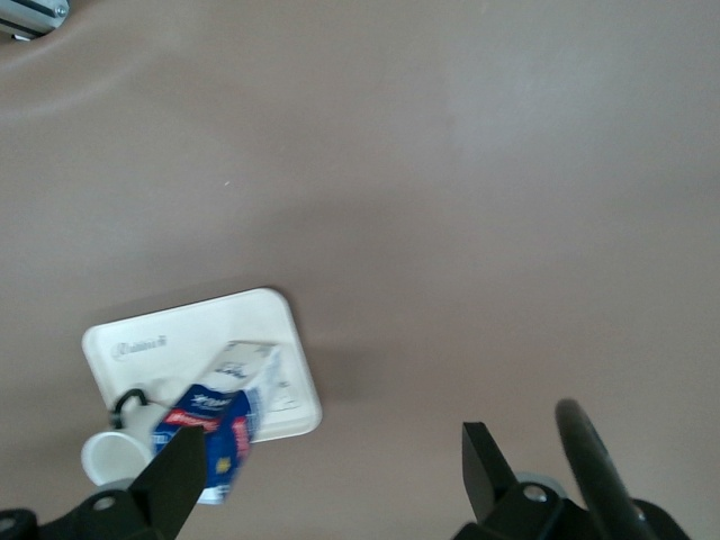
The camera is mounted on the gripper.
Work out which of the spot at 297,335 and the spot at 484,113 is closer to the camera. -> The spot at 484,113
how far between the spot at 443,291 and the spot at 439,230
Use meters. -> Around 0.080 metres
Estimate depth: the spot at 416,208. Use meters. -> Around 0.532 metres
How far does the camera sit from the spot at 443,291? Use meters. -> Around 0.554 metres
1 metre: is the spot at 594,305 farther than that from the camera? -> No
